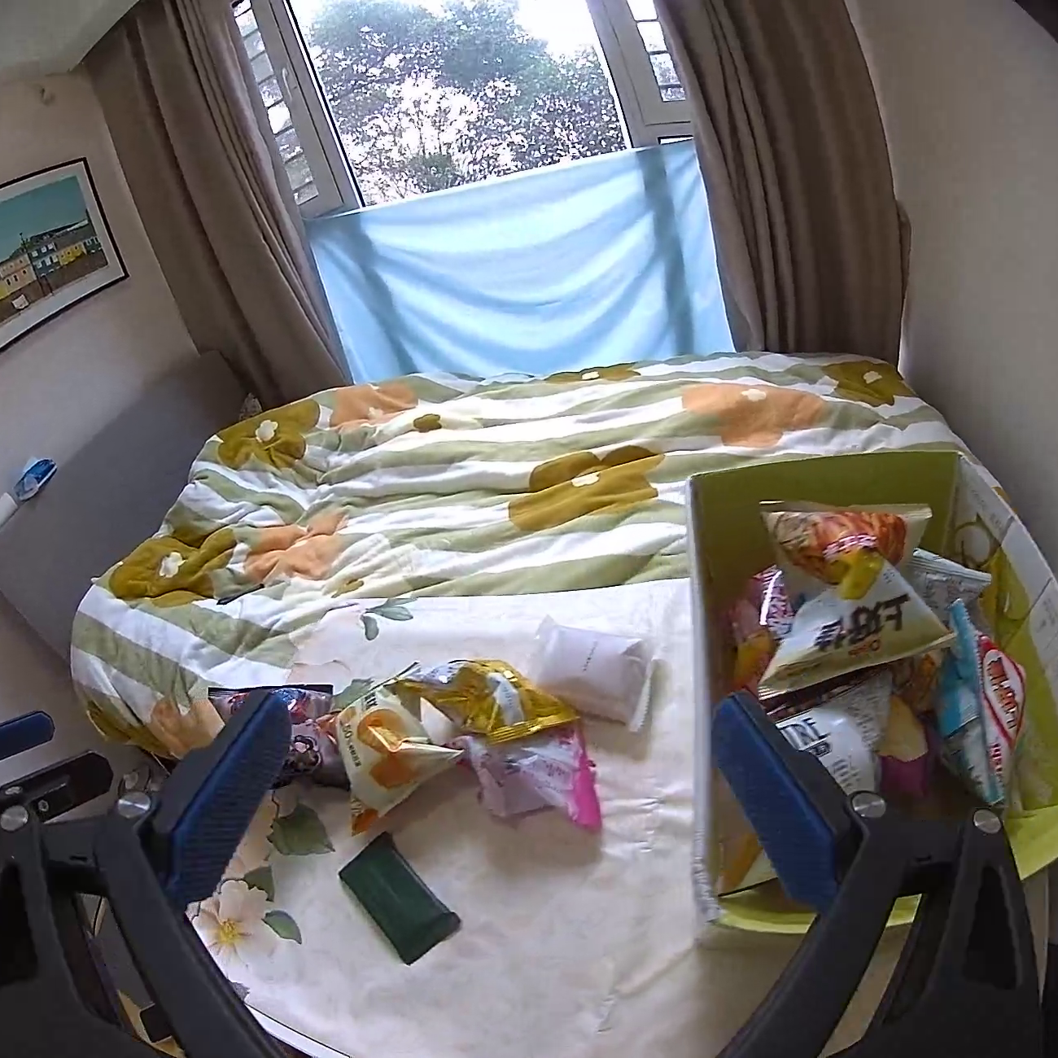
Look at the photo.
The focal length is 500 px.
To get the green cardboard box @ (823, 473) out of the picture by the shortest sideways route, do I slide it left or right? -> right
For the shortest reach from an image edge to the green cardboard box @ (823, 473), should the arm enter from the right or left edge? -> right
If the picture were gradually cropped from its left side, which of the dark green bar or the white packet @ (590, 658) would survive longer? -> the white packet
